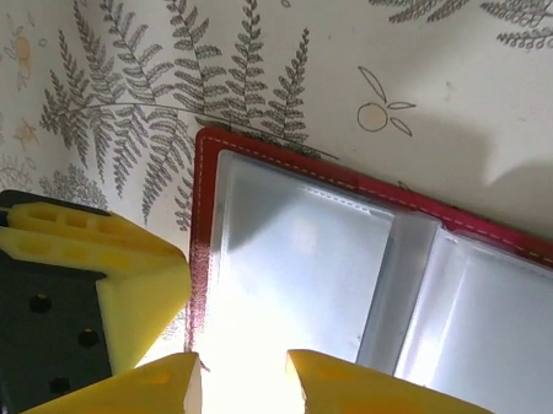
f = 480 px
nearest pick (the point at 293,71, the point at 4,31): the point at 293,71
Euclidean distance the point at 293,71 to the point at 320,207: 4.0 centimeters
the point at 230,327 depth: 18.0 centimeters
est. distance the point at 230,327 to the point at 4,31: 18.3 centimeters
